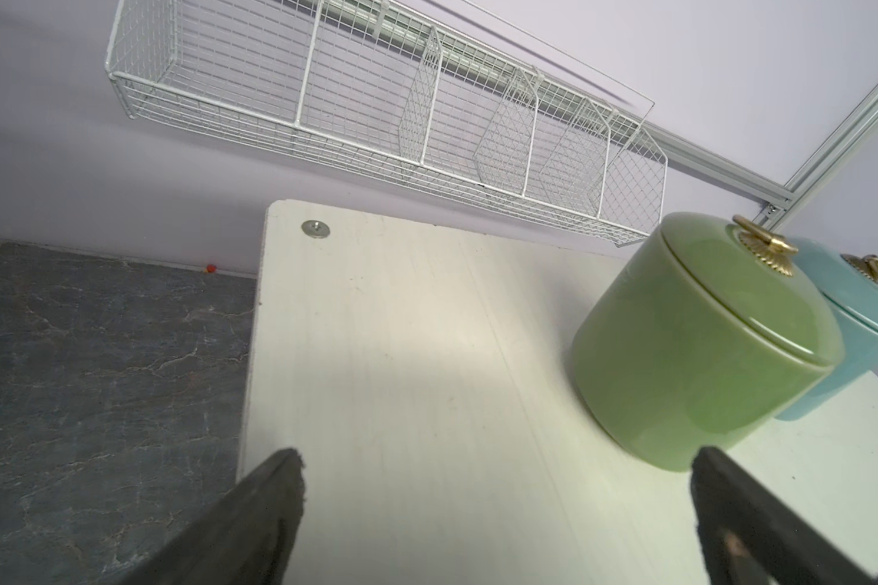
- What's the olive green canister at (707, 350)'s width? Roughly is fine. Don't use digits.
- Ten centimetres
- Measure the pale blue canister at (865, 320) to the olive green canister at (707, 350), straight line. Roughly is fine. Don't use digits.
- Twelve centimetres
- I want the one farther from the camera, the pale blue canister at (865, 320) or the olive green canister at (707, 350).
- The pale blue canister
